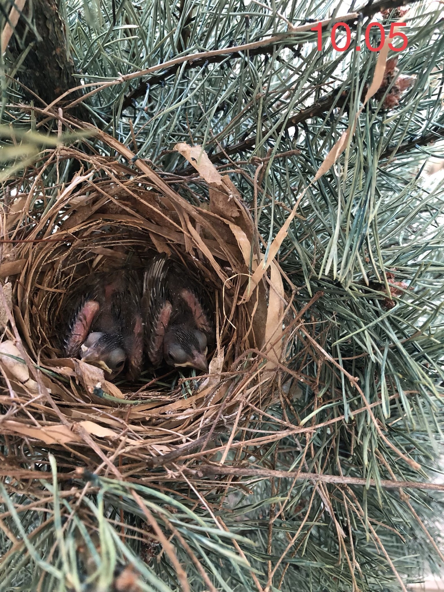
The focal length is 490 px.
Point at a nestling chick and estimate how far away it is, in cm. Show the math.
Pixel: (174, 317)
Opposite edges: (159, 257), (187, 366)
Size in the image = sqrt((187 - 159)^2 + (366 - 257)^2) = 113 px
Physical size: about 5.0 cm
Distance = focal length * physical size / size in the image = 490 * 5.0 / 113 = 21.7 cm
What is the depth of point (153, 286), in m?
0.22
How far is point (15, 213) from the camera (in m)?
0.15
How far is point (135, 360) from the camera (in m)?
0.21
